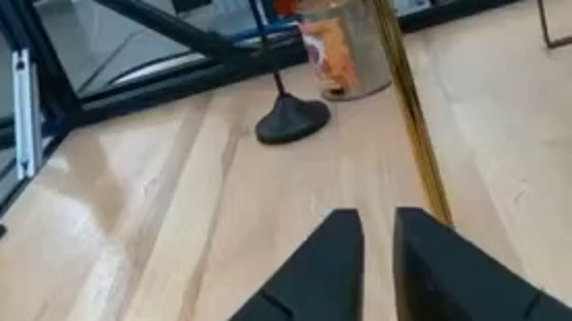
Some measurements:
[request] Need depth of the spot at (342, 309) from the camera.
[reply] Roughly 7.1 cm.
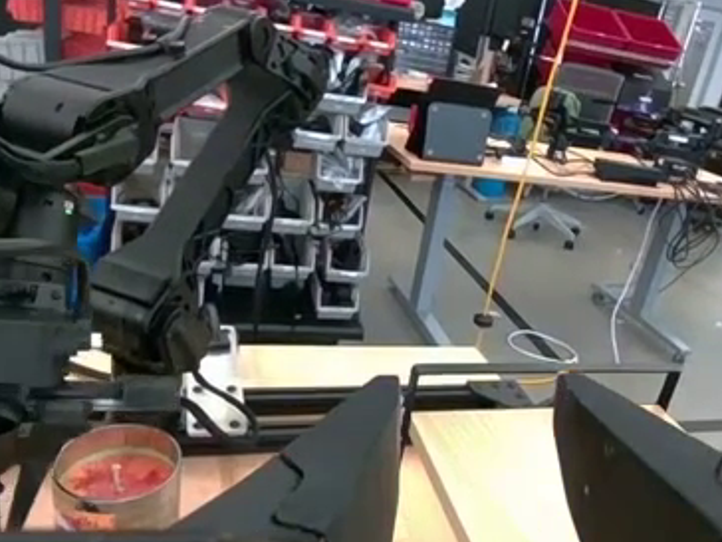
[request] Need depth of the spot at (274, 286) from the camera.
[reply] Roughly 231.6 cm.
